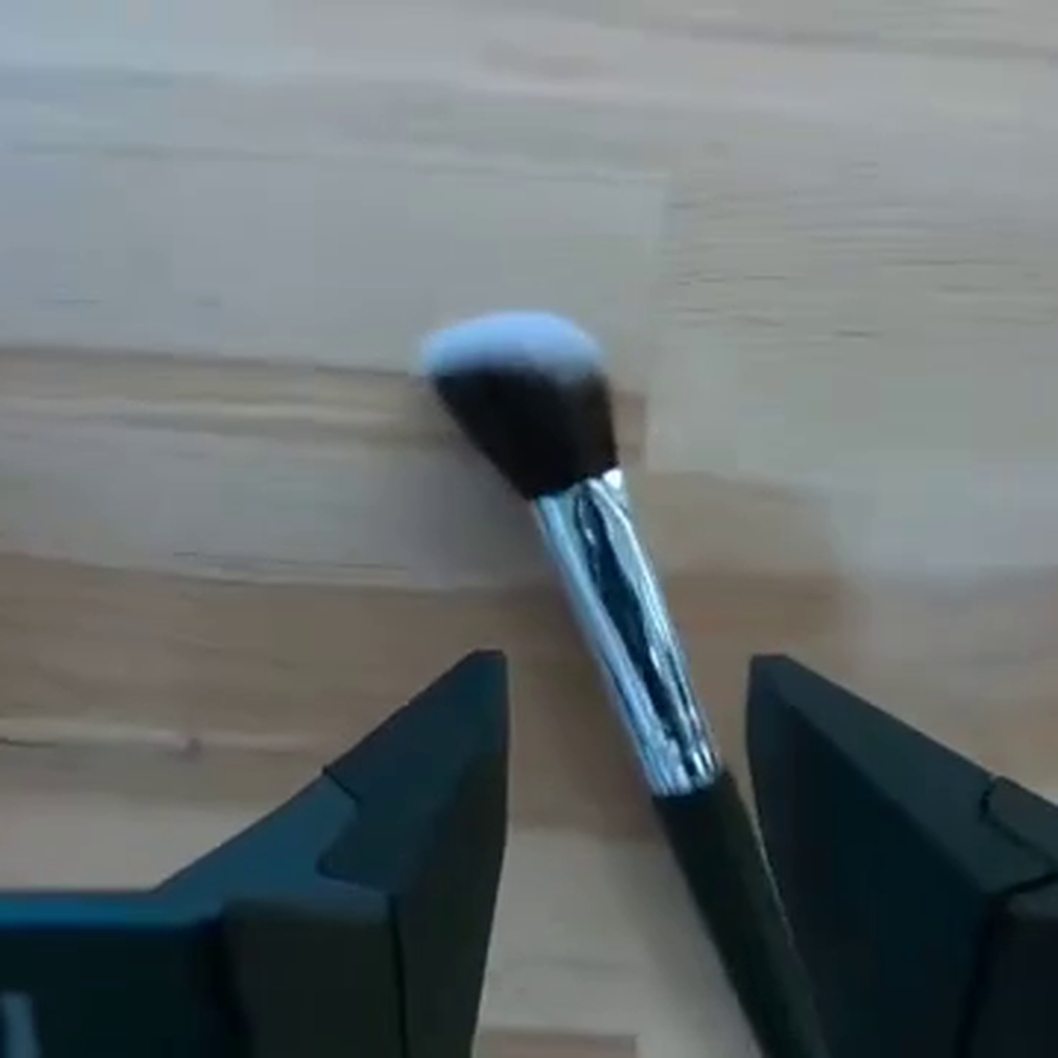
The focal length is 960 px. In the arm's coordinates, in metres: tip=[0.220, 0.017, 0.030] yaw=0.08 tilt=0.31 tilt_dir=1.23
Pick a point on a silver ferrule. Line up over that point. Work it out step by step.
Silver ferrule: pixel (586, 518)
Going straight down, the gripper lands at: (607, 661)
Offset right in the picture ≈ -0.002 m
Offset up in the picture ≈ 0.019 m
Picture right, in the arm's axes = (cos(yaw), sin(yaw)) = (cos(0.08), sin(0.08)) = (0.997, 0.080)
Picture up, in the arm's axes = (-sin(yaw), cos(yaw)) = (-0.080, 0.997)
Move = offset right · picture right + offset up · picture up = -0.002 · (0.997, 0.080) + 0.019 · (-0.080, 0.997) = (-0.004, 0.019) m
Target = tip + move = (0.220, 0.017) + (-0.004, 0.019) = (0.216, 0.036) m
Distance to move = √((-0.004)² + 0.019²) = 0.019 m
Lined up to begin with (within 0.02 m)? 0.019 < 0.02, so yes
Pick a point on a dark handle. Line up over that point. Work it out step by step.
Dark handle: pixel (703, 818)
Going straight down, the gripper lands at: (607, 661)
Offset right in the picture ≈ 0.014 m
Offset up in the picture ≈ -0.023 m
Picture right, in the arm's axes = (cos(yaw), sin(yaw)) = (cos(0.08), sin(0.08)) = (0.997, 0.080)
Picture up, in the arm's axes = (-sin(yaw), cos(yaw)) = (-0.080, 0.997)
Move = offset right · picture right + offset up · picture up = 0.014 · (0.997, 0.080) + (-0.023) · (-0.080, 0.997) = (0.016, -0.022) m
Target = tip + move = (0.220, 0.017) + (0.016, -0.022) = (0.236, -0.005) m
Distance to move = √(0.016² + (-0.022)²) = 0.027 m
Lined up to begin with (within 0.02 m)? 0.027 ≥ 0.02, so no
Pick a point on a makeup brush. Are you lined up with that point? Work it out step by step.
Makeup brush: pixel (512, 365)
Going straight down, the gripper lands at: (607, 661)
Offset right in the picture ≈ -0.013 m
Offset up in the picture ≈ 0.040 m
Picture right, in the arm's axes = (cos(yaw), sin(yaw)) = (cos(0.08), sin(0.08)) = (0.997, 0.080)
Picture up, in the arm's axes = (-sin(yaw), cos(yaw)) = (-0.080, 0.997)
Move = offset right · picture right + offset up · picture up = -0.013 · (0.997, 0.080) + 0.040 · (-0.080, 0.997) = (-0.016, 0.039) m
Target = tip + move = (0.220, 0.017) + (-0.016, 0.039) = (0.204, 0.056) m
Distance to move = √((-0.016)² + 0.039²) = 0.042 m
Lined up (within 0.02 m)? 0.042 ≥ 0.02, so no
